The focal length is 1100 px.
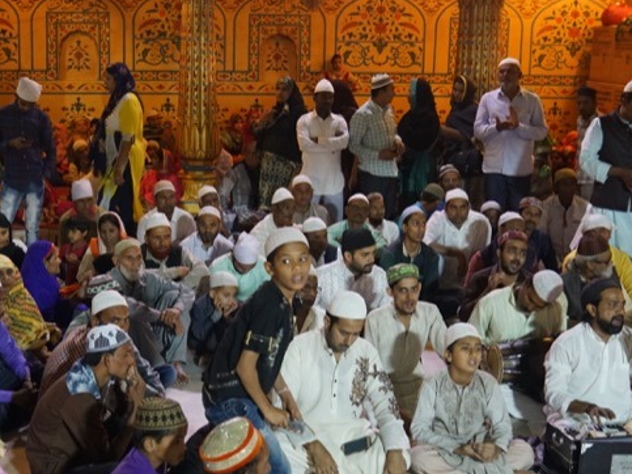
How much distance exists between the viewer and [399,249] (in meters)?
7.78

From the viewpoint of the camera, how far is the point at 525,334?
6645mm

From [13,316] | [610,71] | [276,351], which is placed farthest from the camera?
[610,71]

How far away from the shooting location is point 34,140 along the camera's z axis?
344 inches

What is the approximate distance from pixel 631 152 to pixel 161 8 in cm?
705

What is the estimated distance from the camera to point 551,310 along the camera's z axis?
6.65 metres

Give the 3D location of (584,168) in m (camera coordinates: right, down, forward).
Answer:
(1.88, -0.48, 8.01)

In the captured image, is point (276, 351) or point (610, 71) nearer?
point (276, 351)

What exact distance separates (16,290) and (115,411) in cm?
175

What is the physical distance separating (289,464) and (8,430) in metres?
1.58

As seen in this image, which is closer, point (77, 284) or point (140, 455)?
point (140, 455)

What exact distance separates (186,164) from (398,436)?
5.83 metres

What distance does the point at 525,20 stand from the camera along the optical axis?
13934mm

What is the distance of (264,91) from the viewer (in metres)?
13.5

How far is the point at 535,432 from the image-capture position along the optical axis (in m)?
6.14

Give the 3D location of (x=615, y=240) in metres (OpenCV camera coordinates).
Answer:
(2.10, 0.03, 7.99)

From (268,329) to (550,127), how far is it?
32.5ft

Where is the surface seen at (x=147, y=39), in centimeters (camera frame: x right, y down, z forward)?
(-204, -237, 1325)

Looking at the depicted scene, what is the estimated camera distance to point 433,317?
250 inches

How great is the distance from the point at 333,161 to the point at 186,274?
2506 mm

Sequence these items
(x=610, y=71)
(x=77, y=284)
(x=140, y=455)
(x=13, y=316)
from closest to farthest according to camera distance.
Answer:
(x=140, y=455) < (x=13, y=316) < (x=77, y=284) < (x=610, y=71)

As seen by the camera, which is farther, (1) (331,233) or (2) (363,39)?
(2) (363,39)

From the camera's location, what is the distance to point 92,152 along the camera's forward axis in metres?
10.1
